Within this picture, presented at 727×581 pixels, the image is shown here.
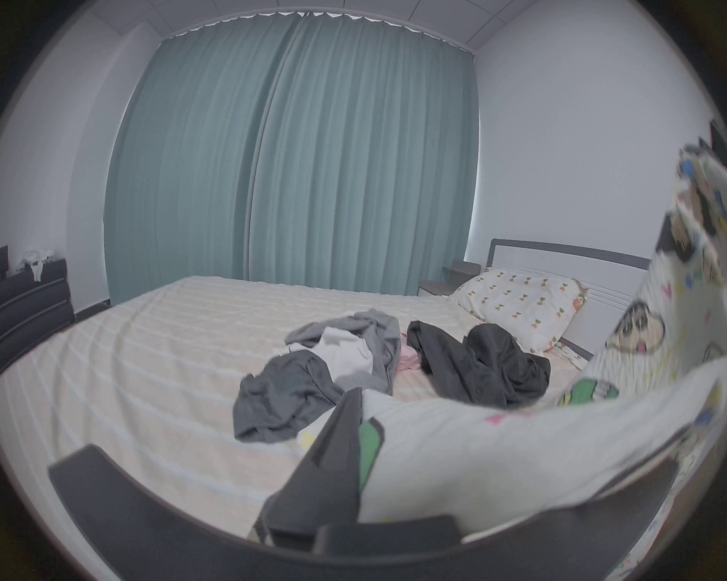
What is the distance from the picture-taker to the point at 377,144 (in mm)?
1193

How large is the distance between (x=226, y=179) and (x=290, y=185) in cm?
46.9

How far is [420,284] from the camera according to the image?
1.58m

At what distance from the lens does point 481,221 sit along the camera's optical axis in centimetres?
133.7

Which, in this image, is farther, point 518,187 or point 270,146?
point 270,146

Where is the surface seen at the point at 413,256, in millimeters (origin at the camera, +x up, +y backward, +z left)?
(266, -1500, -399)

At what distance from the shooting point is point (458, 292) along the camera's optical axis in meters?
1.08

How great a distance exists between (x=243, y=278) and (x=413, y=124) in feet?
5.54

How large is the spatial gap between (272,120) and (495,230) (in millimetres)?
1739

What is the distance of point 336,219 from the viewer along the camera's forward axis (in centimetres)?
128.1

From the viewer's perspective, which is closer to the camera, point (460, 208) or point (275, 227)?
point (275, 227)

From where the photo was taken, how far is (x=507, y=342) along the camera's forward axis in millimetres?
390

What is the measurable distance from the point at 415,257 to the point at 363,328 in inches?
47.18

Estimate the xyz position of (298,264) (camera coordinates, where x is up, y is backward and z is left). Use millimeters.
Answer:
(179, -1305, 439)

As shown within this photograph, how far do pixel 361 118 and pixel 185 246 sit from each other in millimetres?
1571

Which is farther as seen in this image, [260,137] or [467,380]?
[260,137]

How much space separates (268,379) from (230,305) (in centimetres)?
55.2

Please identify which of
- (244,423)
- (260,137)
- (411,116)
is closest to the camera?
(244,423)

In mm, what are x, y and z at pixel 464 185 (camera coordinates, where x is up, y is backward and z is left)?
(867, -1395, -838)

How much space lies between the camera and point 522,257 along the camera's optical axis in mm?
941

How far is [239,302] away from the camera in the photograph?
73.3 centimetres

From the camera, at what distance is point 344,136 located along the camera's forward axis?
1132 mm

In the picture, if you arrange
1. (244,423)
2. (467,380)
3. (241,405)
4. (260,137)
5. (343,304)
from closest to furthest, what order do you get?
1. (244,423)
2. (241,405)
3. (467,380)
4. (343,304)
5. (260,137)
